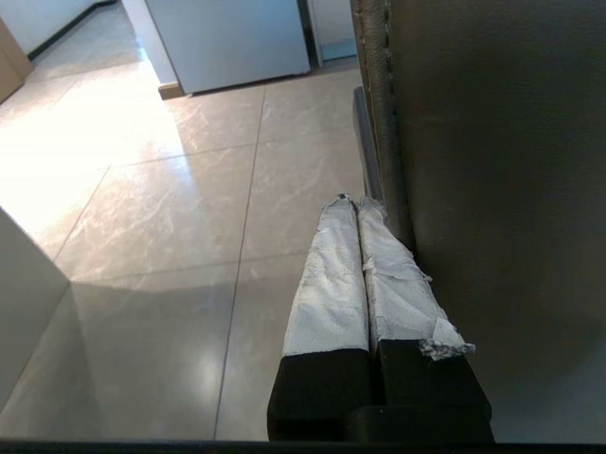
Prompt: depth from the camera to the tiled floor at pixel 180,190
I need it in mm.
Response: 1506 millimetres.

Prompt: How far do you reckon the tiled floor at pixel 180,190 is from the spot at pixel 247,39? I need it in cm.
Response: 85.5 centimetres.

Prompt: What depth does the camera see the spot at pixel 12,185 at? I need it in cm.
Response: 176.9 centimetres.

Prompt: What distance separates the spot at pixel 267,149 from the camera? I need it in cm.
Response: 160.1 centimetres.

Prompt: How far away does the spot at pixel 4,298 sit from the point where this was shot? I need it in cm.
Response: 102.1 centimetres.

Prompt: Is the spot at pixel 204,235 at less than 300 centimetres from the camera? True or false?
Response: True.

